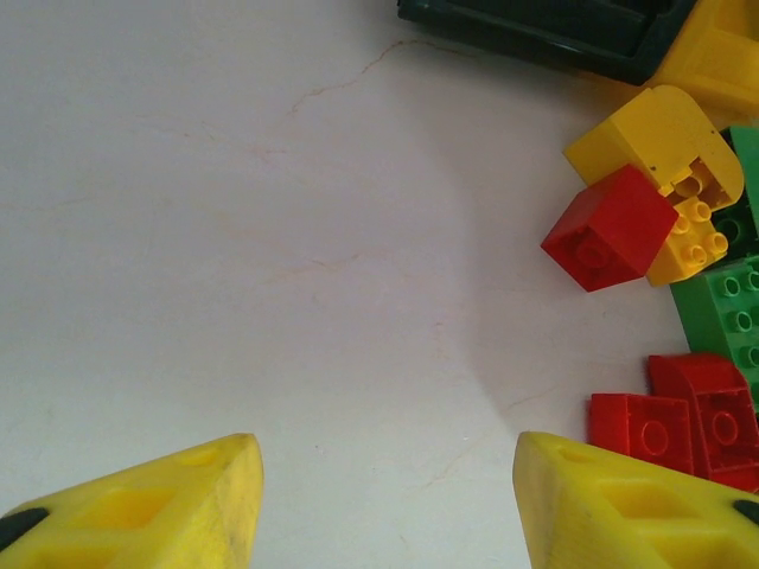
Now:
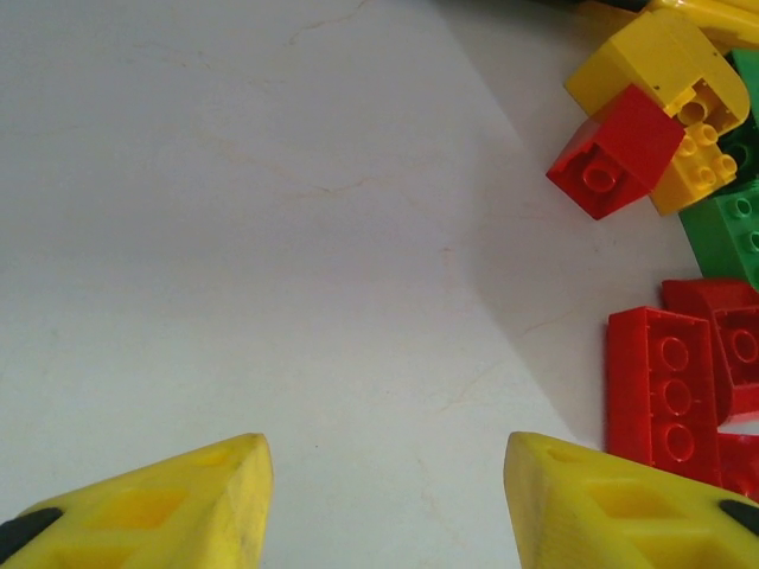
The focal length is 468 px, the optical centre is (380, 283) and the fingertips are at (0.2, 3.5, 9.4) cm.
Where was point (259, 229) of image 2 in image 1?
[254, 304]
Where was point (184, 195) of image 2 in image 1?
[182, 270]
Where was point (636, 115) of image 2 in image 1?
[631, 198]
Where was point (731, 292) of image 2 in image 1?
[714, 372]
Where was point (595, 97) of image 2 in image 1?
[593, 169]
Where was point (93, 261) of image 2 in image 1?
[89, 339]
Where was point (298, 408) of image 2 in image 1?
[283, 483]
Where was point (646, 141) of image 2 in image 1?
[639, 225]
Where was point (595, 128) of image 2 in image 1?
[591, 207]
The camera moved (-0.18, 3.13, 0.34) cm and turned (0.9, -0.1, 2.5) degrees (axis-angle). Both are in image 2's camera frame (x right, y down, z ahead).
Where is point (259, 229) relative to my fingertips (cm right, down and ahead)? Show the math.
Same point in image 1: (254, 304)
Lens distortion: small
Without the rotation = (254, 304) rotated by (-0.9, 0.1, -2.5) degrees = (256, 317)
Shift in y = 317 - 229 = 88 px
Pixels from centre = 317 - 283 = 34 px
Depth = (focal length * move down - pixels from centre * move ahead) / shift = (468 * 3.13 - 34 * 0.34) / 88 = (1464.84 - 11.56) / 88 = 1453.28 / 88 = 16.5 cm
Right of the camera = (x - centre x) * depth / focal length = (259 - 380) * 16.5 / 468 = -4.3 cm
Down from the camera = (y - centre y) * depth / focal length = (229 - 283) * 16.5 / 468 = -1.9 cm
Offset = (right, down, depth) - fingertips = (-4.3, -1.9, 16.5) - (0.2, 3.5, 9.4) = (-4.5, -5.4, 7.1) cm
Would the fingertips close on that exact spot? no
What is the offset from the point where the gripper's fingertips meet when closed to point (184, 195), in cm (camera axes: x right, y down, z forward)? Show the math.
Same point in image 1: (182, 270)
Lens distortion: small
Without the rotation = (182, 270) rotated by (-0.9, 0.1, -2.5) degrees = (183, 286)
Shift in y = 286 - 195 = 91 px
Pixels from centre = 286 - 283 = 3 px
Depth = (focal length * move down - pixels from centre * move ahead) / shift = (468 * 3.13 - 3 * 0.34) / 91 = (1464.84 - 1.02) / 91 = 1463.82 / 91 = 16.1 cm
Right of the camera = (x - centre x) * depth / focal length = (184 - 380) * 16.1 / 468 = -6.7 cm
Down from the camera = (y - centre y) * depth / focal length = (195 - 283) * 16.1 / 468 = -3.0 cm
Offset = (right, down, depth) - fingertips = (-6.7, -3.0, 16.1) - (0.2, 3.5, 9.4) = (-6.9, -6.5, 6.7) cm
Would the fingertips close on that exact spot? no
